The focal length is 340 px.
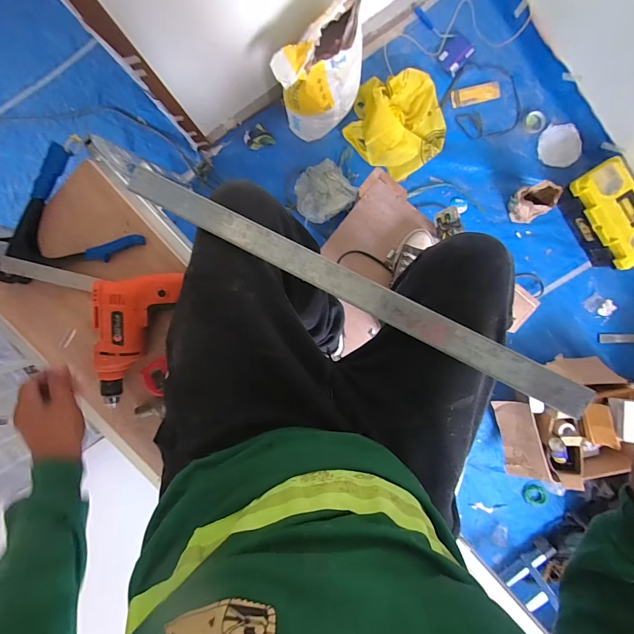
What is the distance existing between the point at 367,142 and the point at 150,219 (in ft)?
3.677

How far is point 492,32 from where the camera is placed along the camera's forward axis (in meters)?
1.368

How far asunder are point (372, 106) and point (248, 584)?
154.4 cm

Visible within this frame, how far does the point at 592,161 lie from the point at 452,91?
0.618 m

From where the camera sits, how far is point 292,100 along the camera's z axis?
3.984 ft

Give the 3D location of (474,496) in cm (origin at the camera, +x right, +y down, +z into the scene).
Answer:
(71.1, 81.2, 155.2)

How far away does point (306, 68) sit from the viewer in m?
1.014

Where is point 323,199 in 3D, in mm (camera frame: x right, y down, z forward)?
(28, -499, 1455)

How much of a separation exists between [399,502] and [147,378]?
0.433 m

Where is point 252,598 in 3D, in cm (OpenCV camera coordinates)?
(-4.2, 18.3, 22.3)

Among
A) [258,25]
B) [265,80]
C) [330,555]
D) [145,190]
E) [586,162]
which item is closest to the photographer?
[330,555]

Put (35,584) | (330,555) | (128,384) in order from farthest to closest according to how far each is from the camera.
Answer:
1. (128,384)
2. (35,584)
3. (330,555)

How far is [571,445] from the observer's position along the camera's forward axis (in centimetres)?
127.4

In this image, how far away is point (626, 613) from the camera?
29.3cm

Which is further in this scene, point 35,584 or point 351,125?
point 351,125

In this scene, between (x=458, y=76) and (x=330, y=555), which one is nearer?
(x=330, y=555)

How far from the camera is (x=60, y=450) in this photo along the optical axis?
1.485ft

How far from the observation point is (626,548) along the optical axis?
0.965 feet

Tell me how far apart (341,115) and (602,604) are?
1.475 meters

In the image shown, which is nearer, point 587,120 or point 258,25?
point 258,25

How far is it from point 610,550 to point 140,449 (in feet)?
2.170

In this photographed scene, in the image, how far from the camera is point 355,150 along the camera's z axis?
55.61 inches

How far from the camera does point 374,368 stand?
451 mm
